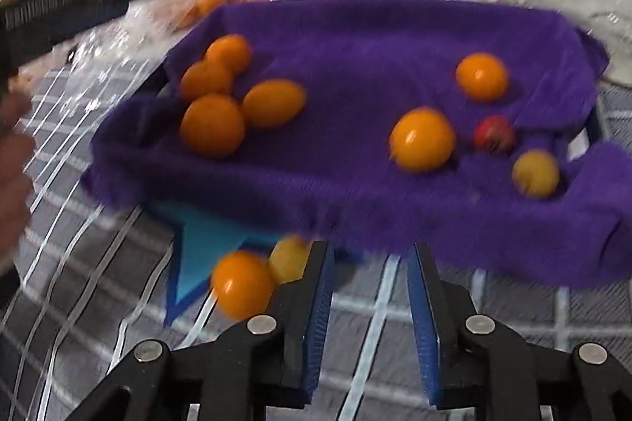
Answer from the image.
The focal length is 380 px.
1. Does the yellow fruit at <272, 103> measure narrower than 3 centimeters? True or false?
false
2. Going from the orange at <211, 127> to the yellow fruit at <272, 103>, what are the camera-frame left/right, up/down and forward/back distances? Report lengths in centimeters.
right: 3.5, then up: 1.7, then forward: 1.9
